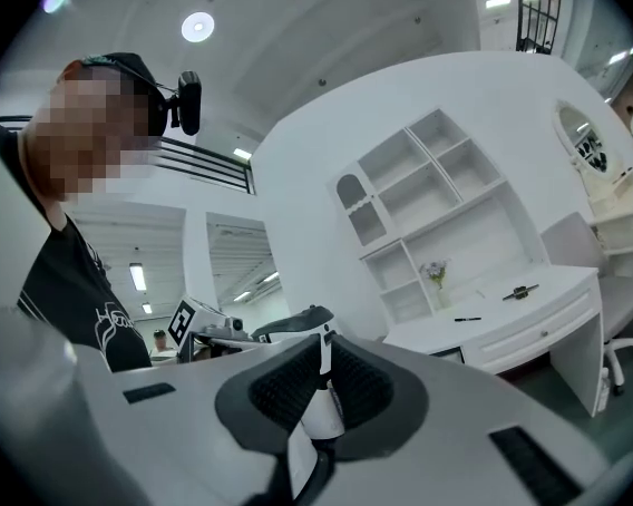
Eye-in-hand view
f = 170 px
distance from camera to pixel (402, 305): 112.7 centimetres
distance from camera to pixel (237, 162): 261.3 centimetres
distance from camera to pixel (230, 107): 266.9 centimetres
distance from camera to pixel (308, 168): 178.4 centimetres
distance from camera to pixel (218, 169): 231.8 centimetres
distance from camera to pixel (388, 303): 106.3 centimetres
